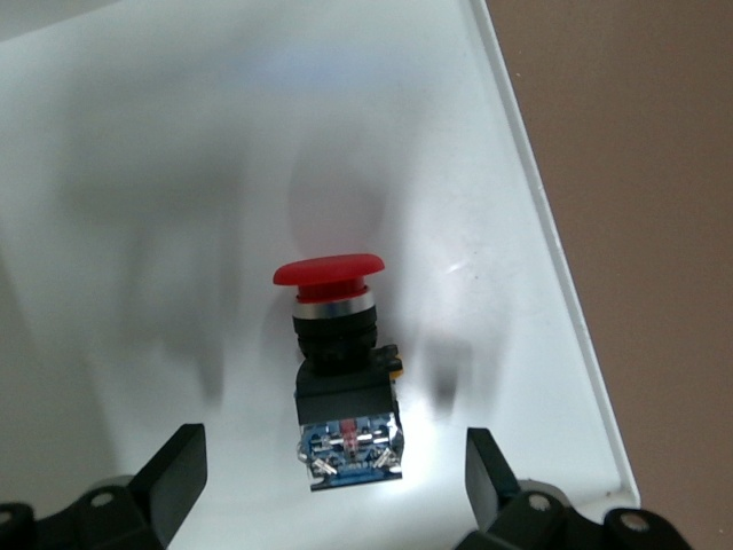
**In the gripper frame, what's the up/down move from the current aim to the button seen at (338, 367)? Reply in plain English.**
Target offset 1.2 inches up.

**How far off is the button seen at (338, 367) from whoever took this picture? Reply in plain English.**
Roughly 5.9 inches from the viewpoint.

